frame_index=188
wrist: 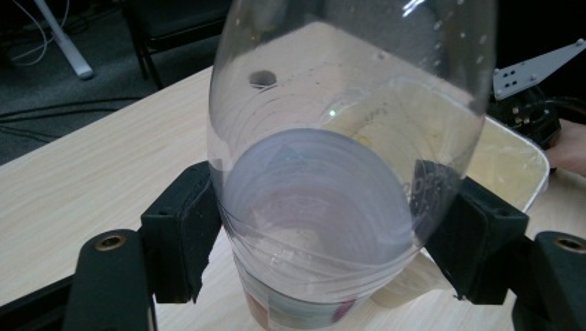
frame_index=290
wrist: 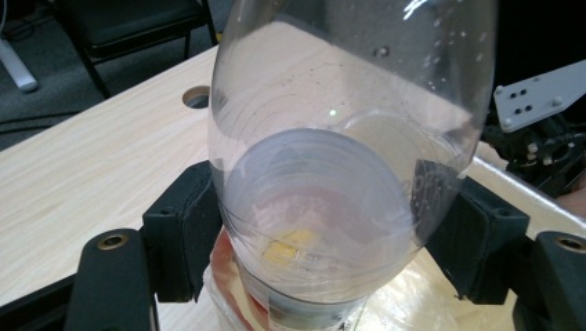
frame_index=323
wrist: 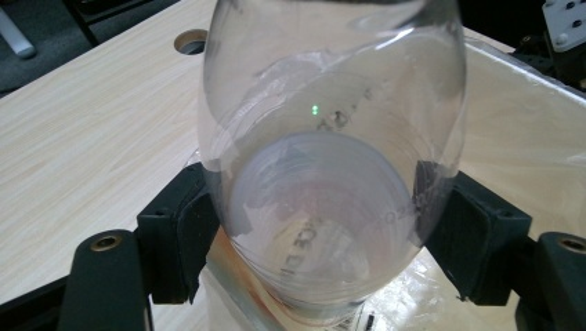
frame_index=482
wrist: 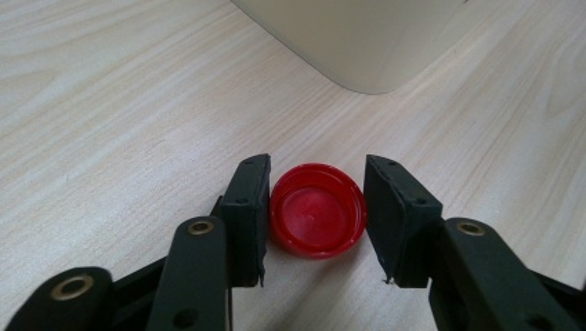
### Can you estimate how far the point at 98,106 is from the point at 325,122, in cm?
10 centimeters

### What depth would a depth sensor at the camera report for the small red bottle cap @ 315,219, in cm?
9 centimeters

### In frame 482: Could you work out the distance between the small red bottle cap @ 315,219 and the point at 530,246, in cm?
9 centimeters

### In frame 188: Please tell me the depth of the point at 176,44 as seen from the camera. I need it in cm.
107 centimeters

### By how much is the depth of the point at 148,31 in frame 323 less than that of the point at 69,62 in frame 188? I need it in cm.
114 centimeters

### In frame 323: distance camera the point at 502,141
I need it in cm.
16 centimeters

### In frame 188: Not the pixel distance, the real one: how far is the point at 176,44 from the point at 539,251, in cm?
120 centimeters

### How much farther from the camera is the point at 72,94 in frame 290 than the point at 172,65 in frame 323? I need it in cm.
96 centimeters

